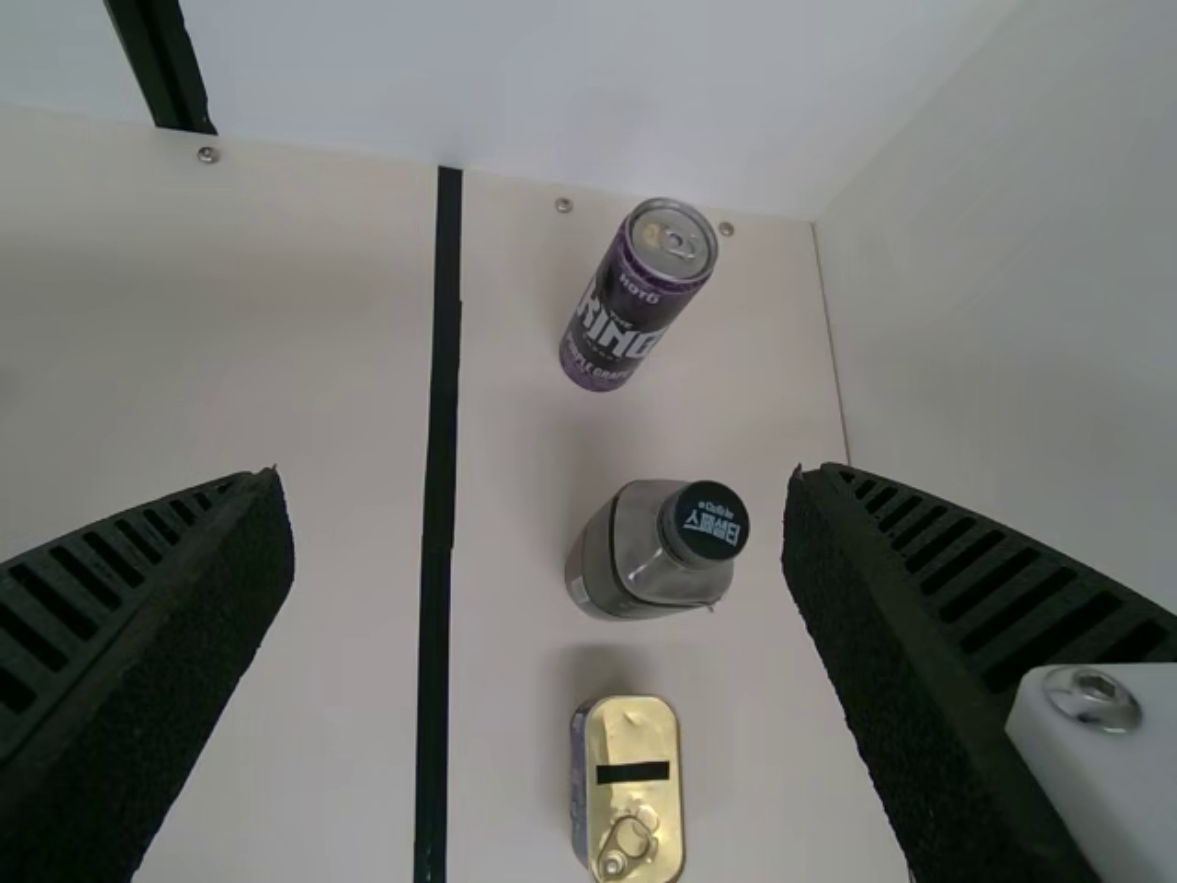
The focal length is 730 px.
<question>Find the true width of the can at (659,258). Tell me briefly.</question>
<answer>Close to 0.053 m.</answer>
<question>If I'm looking through this camera, how far away is the can at (659,258)? Tell me briefly.</question>
<answer>It's about 0.392 m away.</answer>
<question>In three-dimensional space, how far apart are the can at (659,258) and the black strip at (149,26)? Tell me briefly.</question>
<answer>Straight line: 0.340 m.</answer>
